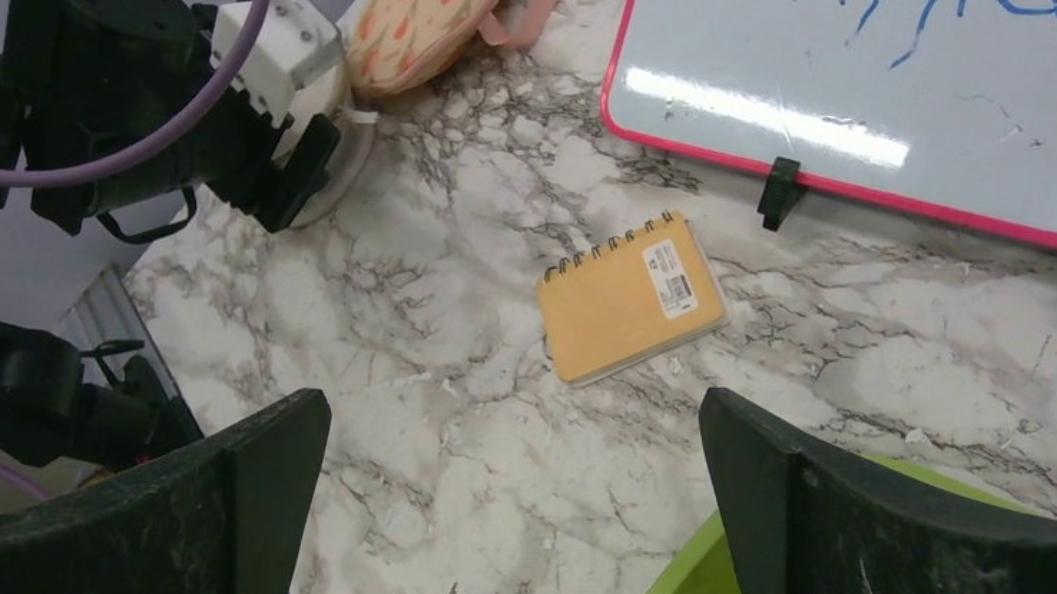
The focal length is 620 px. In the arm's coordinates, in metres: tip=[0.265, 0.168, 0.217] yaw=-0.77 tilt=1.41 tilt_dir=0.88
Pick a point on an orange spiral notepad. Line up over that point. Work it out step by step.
Orange spiral notepad: at (629, 295)
Spot straight below the gripper: (706, 536)
Error right in the image ≈ -0.023 m
Error up in the image ≈ 0.140 m
Image right, in the arm's axes = (cos(yaw), sin(yaw)) = (cos(-0.77), sin(-0.77)) = (0.718, -0.696)
Image up, in the arm's axes = (-sin(yaw), cos(yaw)) = (0.696, 0.718)
Move = error right × image right + error up × image up = -0.023 × (0.718, -0.696) + 0.140 × (0.696, 0.718) = (0.081, 0.117) m
Target = tip + move = (0.265, 0.168) + (0.081, 0.117) = (0.346, 0.285) m
Distance to move = √(0.081² + 0.117²) = 0.142 m
Lined up before moving (within 0.02 m)? 0.142 ≥ 0.02, so no
